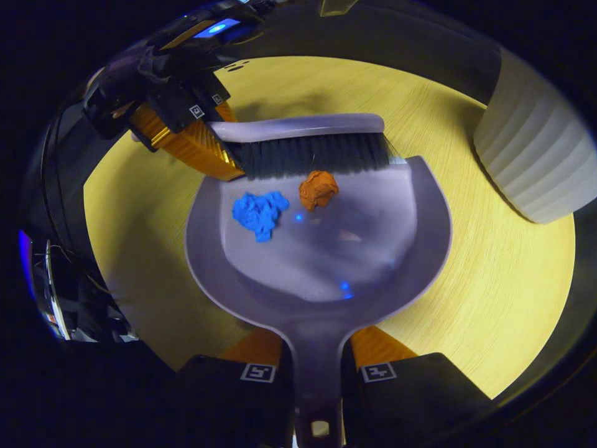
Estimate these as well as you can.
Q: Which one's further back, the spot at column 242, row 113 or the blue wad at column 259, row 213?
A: spot at column 242, row 113
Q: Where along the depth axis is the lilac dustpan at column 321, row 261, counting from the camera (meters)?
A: 0.152
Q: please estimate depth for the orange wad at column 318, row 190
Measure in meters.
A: 0.161
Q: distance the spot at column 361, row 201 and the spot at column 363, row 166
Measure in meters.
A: 0.038
